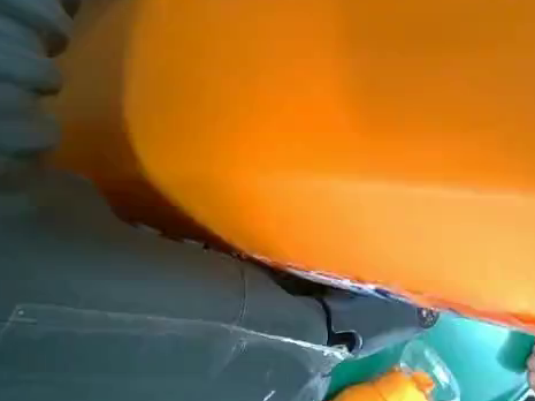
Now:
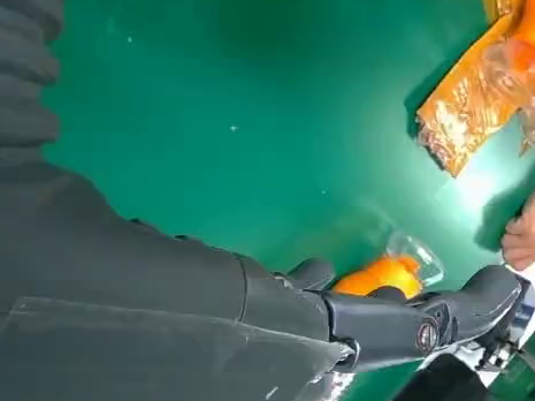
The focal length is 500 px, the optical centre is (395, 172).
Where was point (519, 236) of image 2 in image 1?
out of view
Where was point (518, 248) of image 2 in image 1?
out of view
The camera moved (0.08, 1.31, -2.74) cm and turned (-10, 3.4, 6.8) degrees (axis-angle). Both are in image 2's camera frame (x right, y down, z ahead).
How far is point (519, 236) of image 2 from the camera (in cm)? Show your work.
Same point in image 1: out of view, so can't triangulate
Depth: about 67.9 cm
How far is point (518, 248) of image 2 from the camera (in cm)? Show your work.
Same point in image 1: out of view, so can't triangulate
Depth: about 68.9 cm
